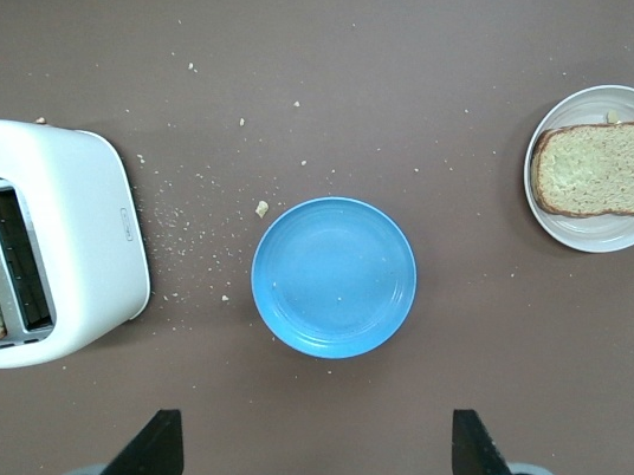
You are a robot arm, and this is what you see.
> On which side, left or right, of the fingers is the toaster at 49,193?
Left, I think.
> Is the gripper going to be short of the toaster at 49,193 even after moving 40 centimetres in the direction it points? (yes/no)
No.
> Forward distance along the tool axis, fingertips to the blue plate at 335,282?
I'd say 40.6 centimetres.
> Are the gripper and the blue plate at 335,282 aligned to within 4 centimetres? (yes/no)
Yes.
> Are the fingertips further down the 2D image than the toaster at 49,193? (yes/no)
Yes.
